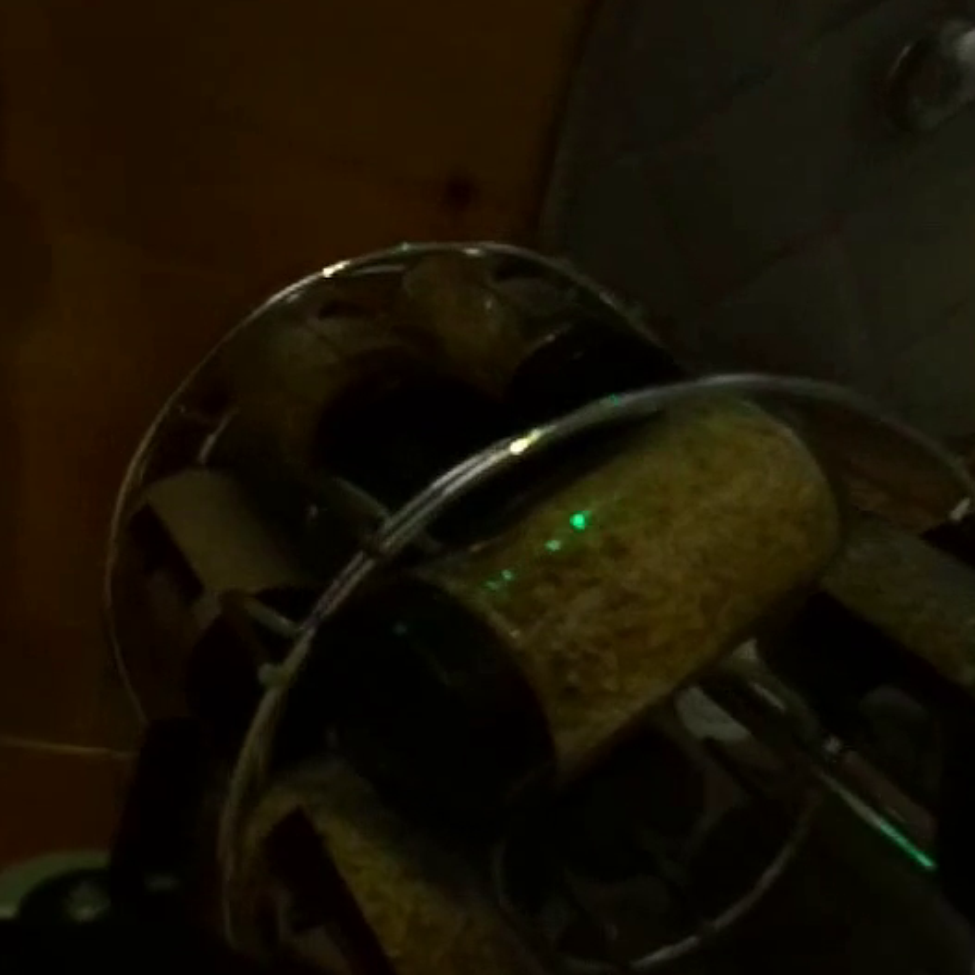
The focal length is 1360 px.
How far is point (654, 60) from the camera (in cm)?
38.0
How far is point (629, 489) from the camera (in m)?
0.231
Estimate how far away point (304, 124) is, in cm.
36.2
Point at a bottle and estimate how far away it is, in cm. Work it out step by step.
Position in the image: (504, 655)
Edges: (346, 756), (826, 473)
Apparent span = sqrt((826 - 346)^2 + (756 - 473)^2) = 557 px
Actual span: about 9.7 cm
Distance from the camera = focal length * actual span / apparent span = 1360 * 9.7 / 557 = 23.7 cm
